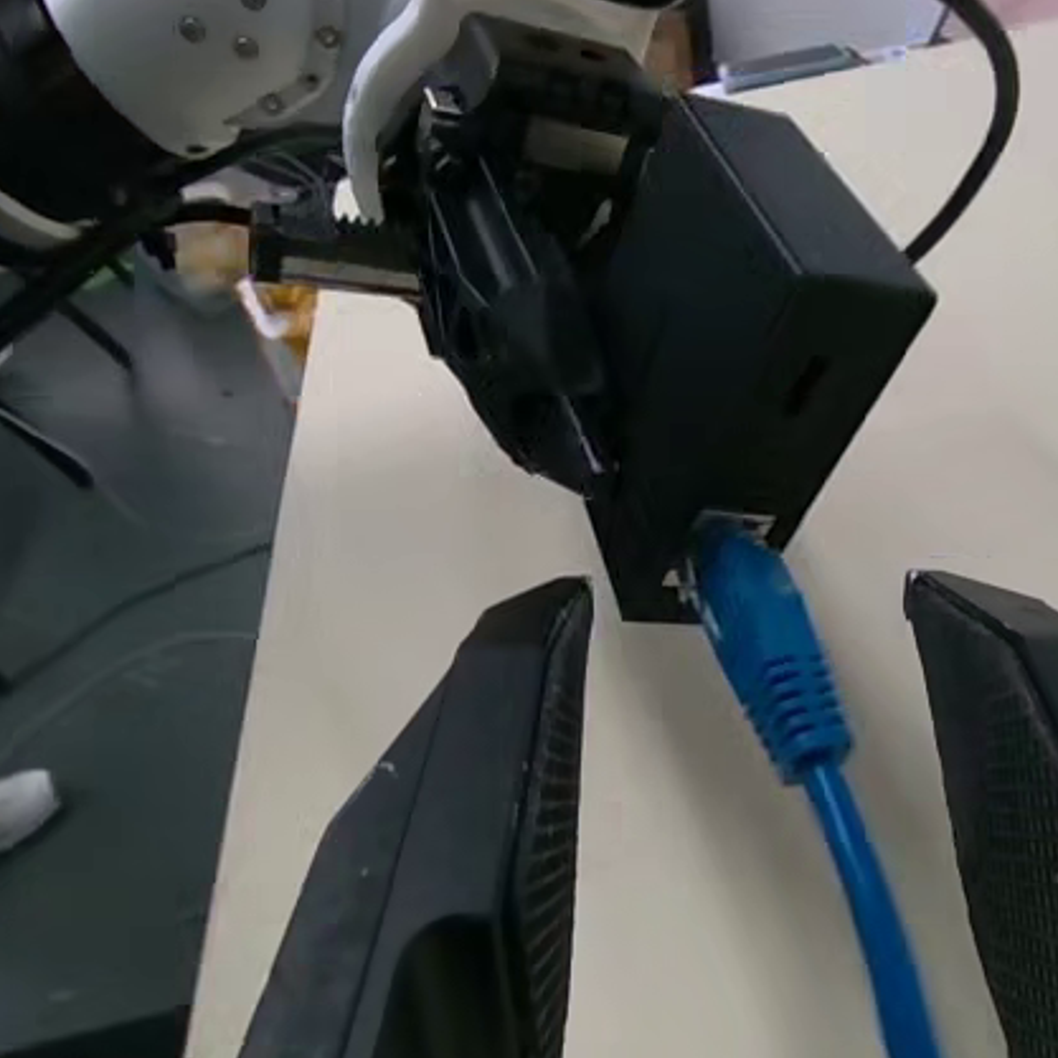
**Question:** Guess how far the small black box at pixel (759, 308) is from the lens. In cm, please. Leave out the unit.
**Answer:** 10.4

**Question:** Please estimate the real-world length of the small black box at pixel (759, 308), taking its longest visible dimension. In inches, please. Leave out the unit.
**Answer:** 2.5

